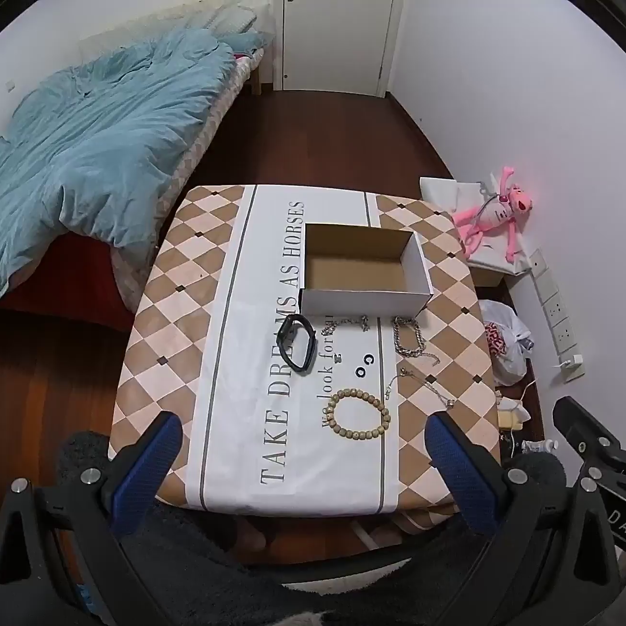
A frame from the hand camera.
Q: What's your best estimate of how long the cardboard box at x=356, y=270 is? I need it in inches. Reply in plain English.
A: The physical length of the cardboard box at x=356, y=270 comes to roughly 7.8 inches.
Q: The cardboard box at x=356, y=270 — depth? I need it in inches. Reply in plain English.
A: The estimated depth of the cardboard box at x=356, y=270 from the camera is 18.5 inches.
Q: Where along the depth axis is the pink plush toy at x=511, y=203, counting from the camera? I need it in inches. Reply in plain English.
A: The estimated depth of the pink plush toy at x=511, y=203 from the camera is 29.4 inches.
